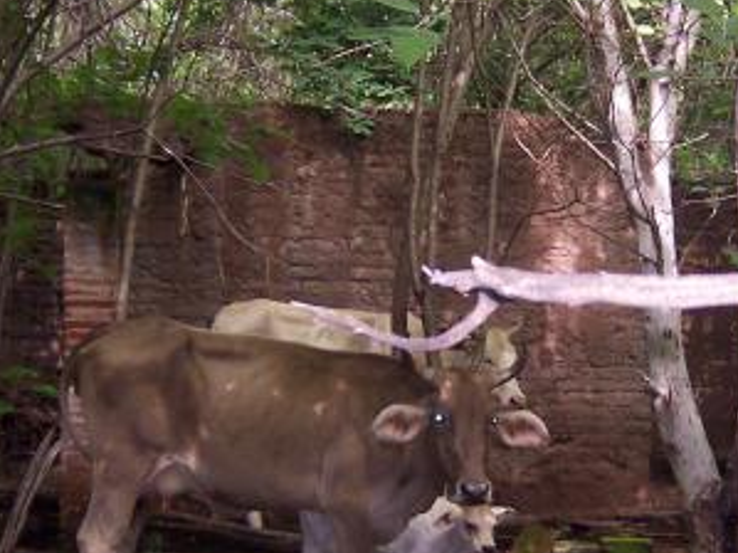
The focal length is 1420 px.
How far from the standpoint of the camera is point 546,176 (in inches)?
372

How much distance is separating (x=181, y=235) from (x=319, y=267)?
887 mm

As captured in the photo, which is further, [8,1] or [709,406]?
[709,406]

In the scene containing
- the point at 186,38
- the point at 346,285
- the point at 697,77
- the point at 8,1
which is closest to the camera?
the point at 697,77

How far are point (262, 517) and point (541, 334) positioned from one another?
7.11ft

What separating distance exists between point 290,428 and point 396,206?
2445mm

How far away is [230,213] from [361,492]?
8.47 ft

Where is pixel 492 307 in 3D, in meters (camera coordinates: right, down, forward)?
(0.12, 0.03, 1.35)

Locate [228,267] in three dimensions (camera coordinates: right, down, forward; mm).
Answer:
(-883, -53, 9099)

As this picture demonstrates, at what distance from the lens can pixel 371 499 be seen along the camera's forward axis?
23.3ft

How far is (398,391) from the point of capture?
729 cm

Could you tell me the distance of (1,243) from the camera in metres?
7.84

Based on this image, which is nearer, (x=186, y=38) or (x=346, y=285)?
(x=186, y=38)

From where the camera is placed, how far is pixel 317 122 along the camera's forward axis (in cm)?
919

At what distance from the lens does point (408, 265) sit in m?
7.11

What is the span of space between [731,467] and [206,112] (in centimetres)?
385

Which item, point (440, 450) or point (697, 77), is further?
point (440, 450)

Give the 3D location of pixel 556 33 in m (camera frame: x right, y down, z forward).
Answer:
(1.13, -1.47, 8.57)

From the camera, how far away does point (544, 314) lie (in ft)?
30.7

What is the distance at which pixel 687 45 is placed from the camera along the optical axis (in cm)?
538

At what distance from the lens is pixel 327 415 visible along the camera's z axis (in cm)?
724

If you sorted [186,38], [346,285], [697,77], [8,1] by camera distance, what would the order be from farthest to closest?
[346,285], [186,38], [8,1], [697,77]

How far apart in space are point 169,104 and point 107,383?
4.78 ft
